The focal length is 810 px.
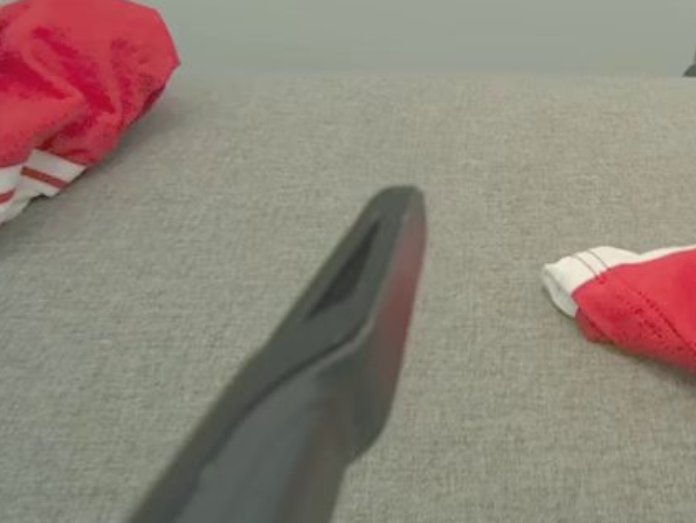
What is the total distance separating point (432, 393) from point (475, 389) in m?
0.013

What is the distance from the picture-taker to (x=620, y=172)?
0.332 m

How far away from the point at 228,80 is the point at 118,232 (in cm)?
14.4

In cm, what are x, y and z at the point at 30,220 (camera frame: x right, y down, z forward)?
(-11.8, -1.7, 34.6)

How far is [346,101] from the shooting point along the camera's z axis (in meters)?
0.416

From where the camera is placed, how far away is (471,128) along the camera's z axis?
14.89 inches

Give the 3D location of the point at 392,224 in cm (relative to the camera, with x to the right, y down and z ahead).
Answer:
(0.5, -0.4, 9.7)

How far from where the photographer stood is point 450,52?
0.756 m

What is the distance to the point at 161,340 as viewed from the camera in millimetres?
282

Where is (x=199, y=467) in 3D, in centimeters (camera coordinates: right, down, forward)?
(-1.1, 1.7, 7.3)

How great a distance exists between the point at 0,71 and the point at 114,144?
0.170 feet

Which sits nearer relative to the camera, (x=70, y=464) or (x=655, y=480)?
(x=655, y=480)

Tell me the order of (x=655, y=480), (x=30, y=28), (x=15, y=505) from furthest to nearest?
(x=30, y=28) > (x=15, y=505) > (x=655, y=480)

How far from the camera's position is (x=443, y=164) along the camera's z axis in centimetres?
35.1

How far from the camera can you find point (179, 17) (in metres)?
0.767

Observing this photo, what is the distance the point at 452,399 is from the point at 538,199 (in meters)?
0.108

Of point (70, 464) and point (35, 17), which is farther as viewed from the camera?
point (35, 17)

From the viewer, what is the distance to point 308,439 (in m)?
0.077

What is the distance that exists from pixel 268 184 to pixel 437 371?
0.426 ft

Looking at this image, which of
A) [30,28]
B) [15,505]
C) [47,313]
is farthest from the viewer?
[30,28]

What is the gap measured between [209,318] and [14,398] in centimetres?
5.8

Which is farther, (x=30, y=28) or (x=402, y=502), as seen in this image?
(x=30, y=28)

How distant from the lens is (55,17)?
368mm
